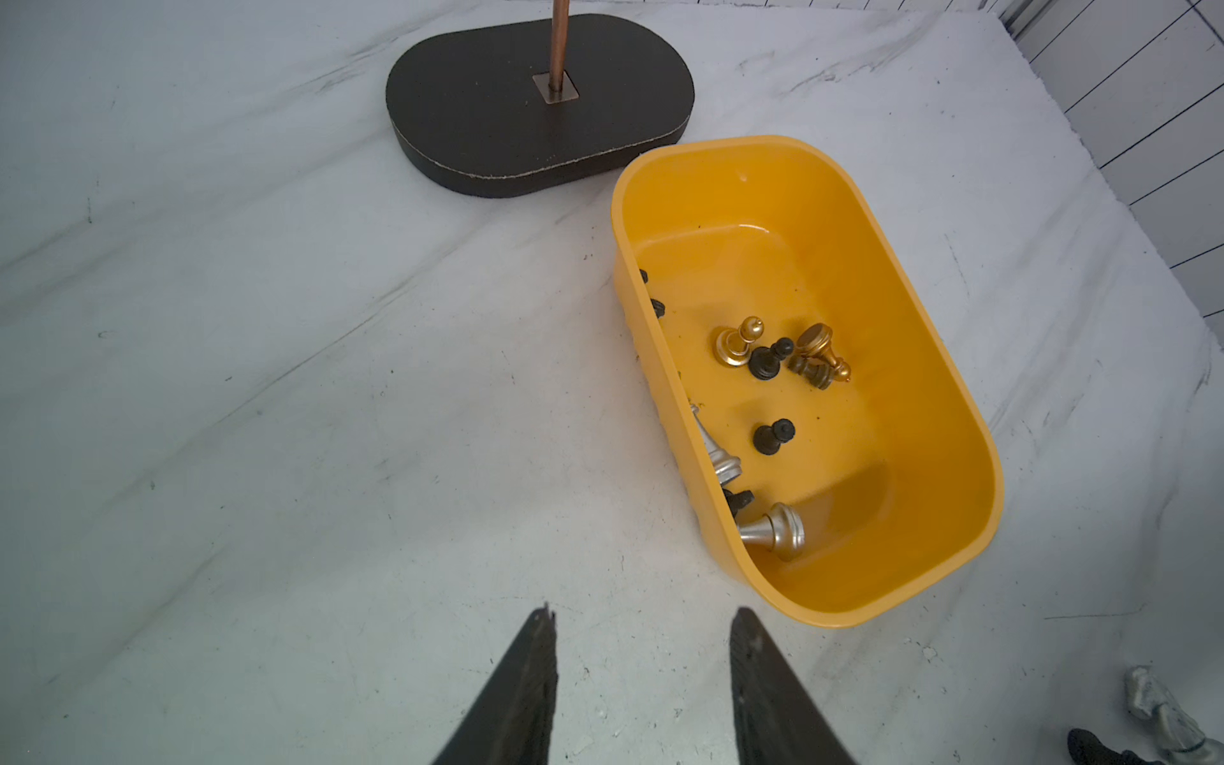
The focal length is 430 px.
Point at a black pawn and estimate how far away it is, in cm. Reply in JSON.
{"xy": [767, 359], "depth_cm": 26.9}
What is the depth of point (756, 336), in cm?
24.6
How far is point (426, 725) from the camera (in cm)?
18.8
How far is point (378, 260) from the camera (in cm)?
24.6
